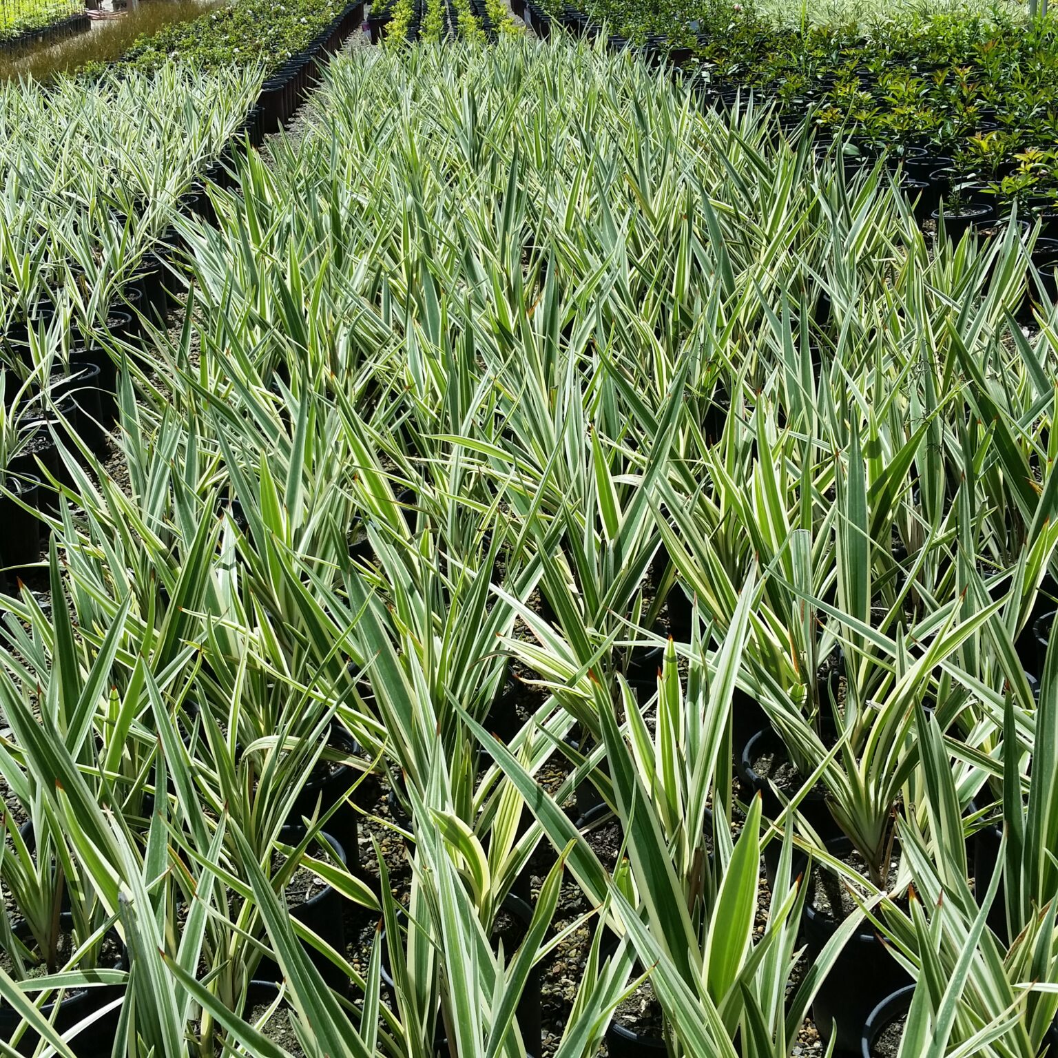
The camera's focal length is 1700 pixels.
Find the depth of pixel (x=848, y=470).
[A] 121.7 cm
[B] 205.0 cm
B
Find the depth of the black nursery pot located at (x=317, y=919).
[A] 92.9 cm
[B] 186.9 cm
B
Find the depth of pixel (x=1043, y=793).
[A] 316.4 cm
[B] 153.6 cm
B
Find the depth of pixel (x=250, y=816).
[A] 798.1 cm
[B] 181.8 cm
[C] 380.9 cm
B
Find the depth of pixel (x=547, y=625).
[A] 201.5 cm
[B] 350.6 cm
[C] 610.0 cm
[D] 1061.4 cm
A
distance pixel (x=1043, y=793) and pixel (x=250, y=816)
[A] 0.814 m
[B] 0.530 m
A
